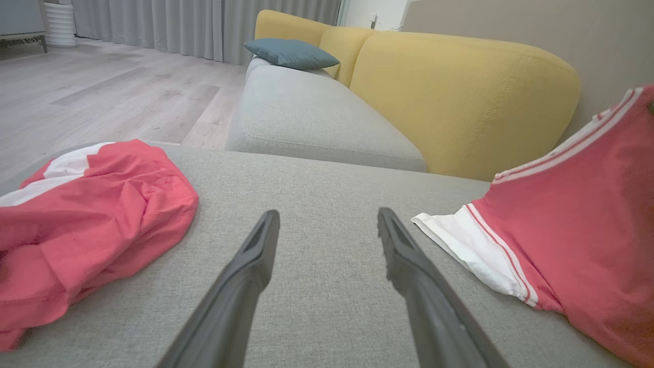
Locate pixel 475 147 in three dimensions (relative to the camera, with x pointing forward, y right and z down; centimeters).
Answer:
(66.7, 40.0, -12.9)

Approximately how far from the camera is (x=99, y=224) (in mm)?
173

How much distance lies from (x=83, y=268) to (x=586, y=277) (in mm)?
436

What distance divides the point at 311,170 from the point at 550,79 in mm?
645

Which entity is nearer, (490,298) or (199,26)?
(490,298)

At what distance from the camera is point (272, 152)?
59.5cm

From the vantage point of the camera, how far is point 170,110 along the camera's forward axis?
1460 mm

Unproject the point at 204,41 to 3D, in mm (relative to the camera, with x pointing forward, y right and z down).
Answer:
(3068, -1540, -1931)

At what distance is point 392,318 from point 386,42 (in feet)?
4.32

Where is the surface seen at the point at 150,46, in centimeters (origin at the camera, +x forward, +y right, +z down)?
(298.5, -219.0, -184.0)

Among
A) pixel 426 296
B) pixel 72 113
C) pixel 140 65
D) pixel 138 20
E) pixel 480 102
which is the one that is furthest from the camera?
pixel 138 20

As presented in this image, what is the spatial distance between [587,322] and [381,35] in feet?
4.79

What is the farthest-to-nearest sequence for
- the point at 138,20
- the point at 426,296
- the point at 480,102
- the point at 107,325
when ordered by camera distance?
the point at 138,20 → the point at 480,102 → the point at 107,325 → the point at 426,296

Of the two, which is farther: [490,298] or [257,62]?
[257,62]

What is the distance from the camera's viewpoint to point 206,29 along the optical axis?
2.99 m

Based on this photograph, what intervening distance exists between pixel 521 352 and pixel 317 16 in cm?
387.4

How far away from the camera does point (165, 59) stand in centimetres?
263.8

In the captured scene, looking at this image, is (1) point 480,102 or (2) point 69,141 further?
(2) point 69,141

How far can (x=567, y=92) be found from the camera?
613mm

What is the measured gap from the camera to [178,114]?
143.3 centimetres

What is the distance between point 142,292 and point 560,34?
3.836 feet

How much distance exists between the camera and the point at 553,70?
1.921ft

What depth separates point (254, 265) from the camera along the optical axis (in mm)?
77
